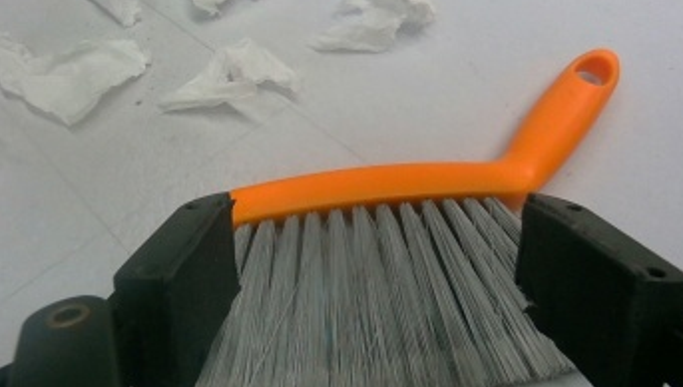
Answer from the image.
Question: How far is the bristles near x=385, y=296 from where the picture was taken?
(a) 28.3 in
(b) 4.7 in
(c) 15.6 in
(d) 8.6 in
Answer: (b) 4.7 in

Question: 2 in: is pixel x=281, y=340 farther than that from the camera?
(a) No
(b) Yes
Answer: (b) Yes

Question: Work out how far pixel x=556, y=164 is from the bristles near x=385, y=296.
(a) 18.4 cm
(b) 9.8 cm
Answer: (b) 9.8 cm

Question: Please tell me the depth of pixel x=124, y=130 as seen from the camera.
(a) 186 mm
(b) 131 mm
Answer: (a) 186 mm

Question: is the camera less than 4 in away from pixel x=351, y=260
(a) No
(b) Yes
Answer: (a) No

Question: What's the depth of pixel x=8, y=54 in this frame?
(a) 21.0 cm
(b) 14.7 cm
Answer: (a) 21.0 cm

